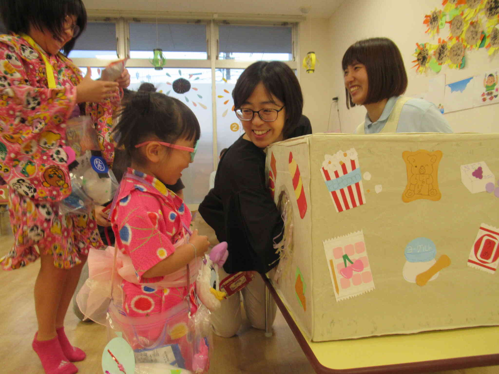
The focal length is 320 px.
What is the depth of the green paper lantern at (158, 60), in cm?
404.7
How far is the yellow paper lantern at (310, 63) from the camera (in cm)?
373.8
